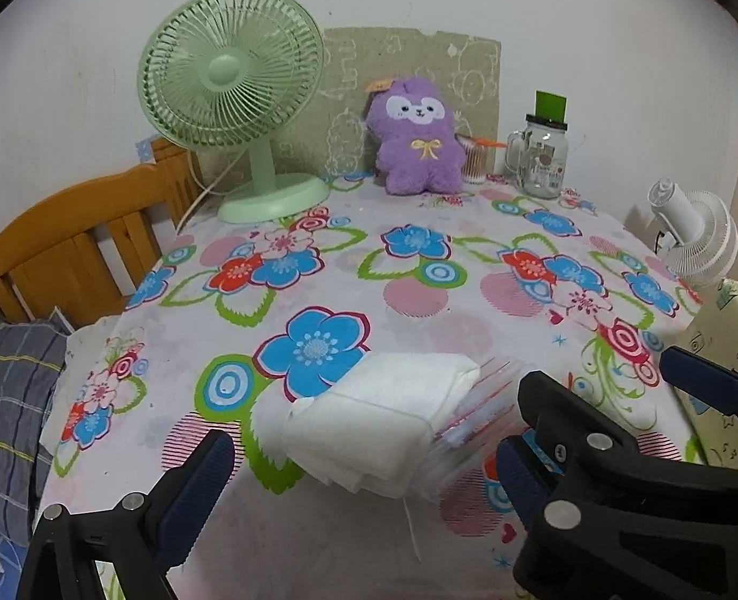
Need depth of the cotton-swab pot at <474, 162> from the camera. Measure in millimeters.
503 millimeters
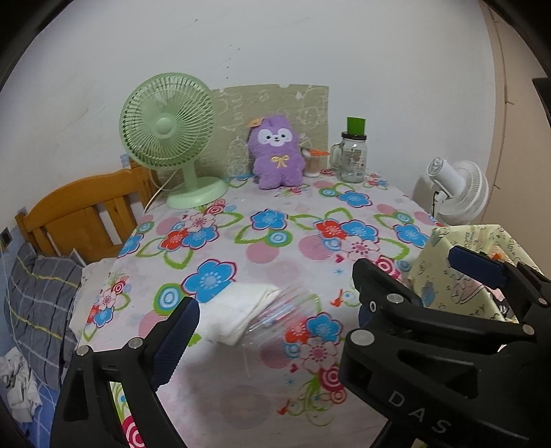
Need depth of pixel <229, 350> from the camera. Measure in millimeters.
205 millimeters
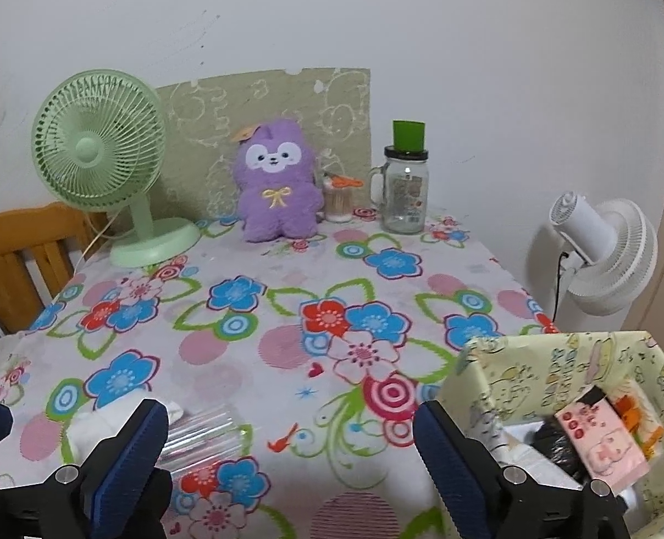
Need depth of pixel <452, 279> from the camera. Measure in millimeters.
436 millimeters
